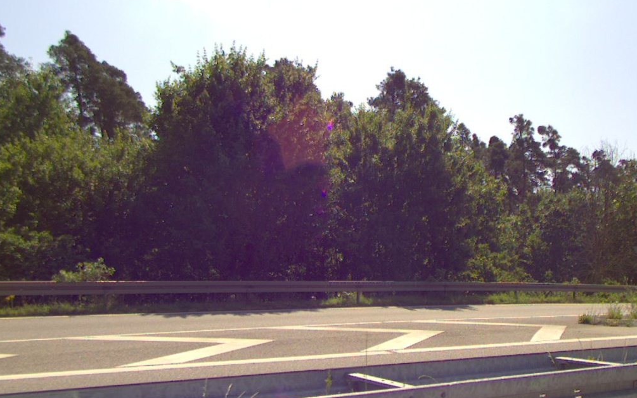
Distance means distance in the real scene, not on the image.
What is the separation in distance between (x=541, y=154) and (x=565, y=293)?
41635 mm

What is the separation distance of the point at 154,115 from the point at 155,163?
6.98ft

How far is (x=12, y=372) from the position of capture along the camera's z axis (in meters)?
7.02

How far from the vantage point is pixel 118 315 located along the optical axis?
44.7 ft

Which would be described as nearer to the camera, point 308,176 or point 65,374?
point 65,374

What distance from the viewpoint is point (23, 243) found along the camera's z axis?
1751cm

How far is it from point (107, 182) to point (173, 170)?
2.28m

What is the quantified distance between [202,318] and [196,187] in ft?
24.9

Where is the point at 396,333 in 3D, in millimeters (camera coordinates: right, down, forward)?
(1446, 2399, 11446)

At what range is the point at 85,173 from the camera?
65.7 ft

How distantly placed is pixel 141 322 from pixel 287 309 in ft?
15.5

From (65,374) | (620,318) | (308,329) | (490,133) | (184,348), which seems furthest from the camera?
(490,133)

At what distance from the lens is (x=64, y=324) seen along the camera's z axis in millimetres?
11650

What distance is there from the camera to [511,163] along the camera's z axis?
69.0m

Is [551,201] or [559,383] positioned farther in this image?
[551,201]

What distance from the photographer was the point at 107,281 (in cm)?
1542

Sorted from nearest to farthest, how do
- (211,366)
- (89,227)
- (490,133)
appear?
1. (211,366)
2. (89,227)
3. (490,133)

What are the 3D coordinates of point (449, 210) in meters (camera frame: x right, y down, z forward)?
(5.56, 0.51, 26.63)

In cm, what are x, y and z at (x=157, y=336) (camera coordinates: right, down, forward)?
(-268, 219, 1019)

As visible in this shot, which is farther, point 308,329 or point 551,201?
point 551,201

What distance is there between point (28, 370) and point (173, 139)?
14.0 metres

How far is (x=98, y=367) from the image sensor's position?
754 centimetres

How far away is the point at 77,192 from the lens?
66.7 feet
